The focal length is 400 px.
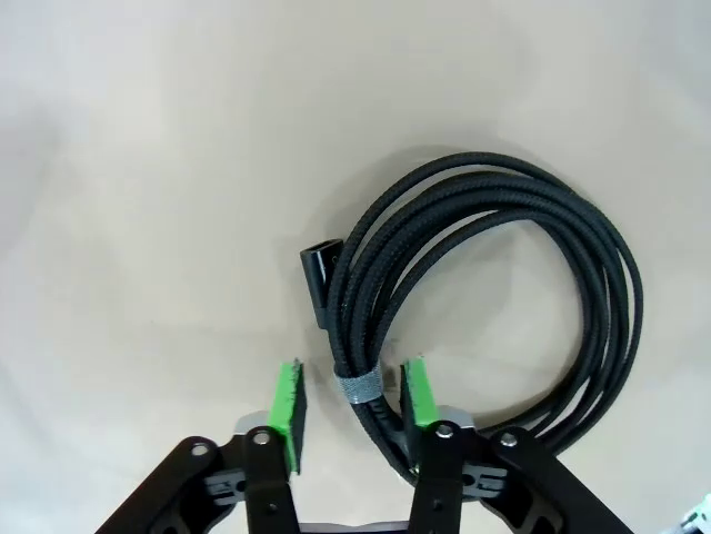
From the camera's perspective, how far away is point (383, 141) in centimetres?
13.9

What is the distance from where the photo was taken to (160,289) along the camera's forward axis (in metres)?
0.150

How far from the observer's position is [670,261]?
0.510ft

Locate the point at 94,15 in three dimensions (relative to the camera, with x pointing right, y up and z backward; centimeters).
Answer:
(-10.8, 10.8, -11.7)

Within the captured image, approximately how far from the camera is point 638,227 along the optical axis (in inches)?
5.92

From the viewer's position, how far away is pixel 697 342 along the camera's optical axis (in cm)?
16.9

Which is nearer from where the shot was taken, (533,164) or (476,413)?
(533,164)

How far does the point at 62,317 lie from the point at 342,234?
0.444 feet

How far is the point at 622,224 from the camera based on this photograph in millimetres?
150

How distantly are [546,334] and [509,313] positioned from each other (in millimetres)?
22

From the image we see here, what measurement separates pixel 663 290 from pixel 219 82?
0.723 feet

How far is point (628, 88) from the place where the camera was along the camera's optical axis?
133mm

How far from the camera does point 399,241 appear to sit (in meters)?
0.132

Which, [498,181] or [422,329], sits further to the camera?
[422,329]

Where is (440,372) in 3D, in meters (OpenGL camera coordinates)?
(0.036, -0.041, -0.164)

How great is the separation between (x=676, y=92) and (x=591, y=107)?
0.059 metres

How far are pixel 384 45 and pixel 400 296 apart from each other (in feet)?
0.299

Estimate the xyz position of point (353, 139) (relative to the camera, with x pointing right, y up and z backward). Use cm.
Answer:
(0.0, 4.8, -13.8)

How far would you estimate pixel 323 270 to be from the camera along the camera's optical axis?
0.140 metres

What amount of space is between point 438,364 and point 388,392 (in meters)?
0.024
